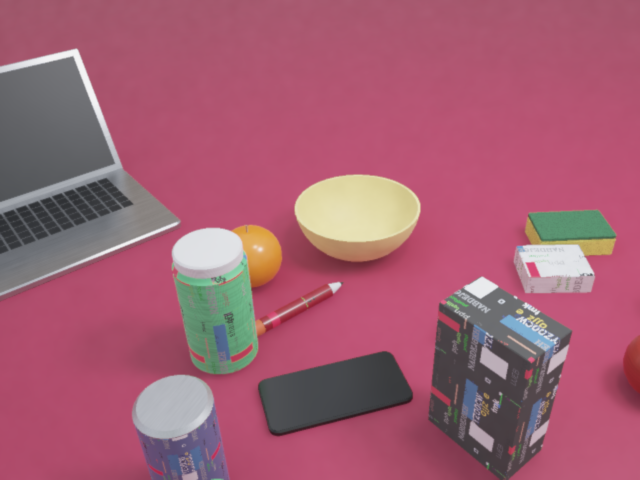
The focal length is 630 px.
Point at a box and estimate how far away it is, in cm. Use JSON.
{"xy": [495, 375], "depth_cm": 52.9}
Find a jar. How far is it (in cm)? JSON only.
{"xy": [215, 300], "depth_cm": 63.6}
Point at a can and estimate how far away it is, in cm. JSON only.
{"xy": [180, 430], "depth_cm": 49.4}
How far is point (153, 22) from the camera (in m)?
1.855
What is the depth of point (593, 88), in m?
1.330
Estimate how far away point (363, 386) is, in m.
0.671
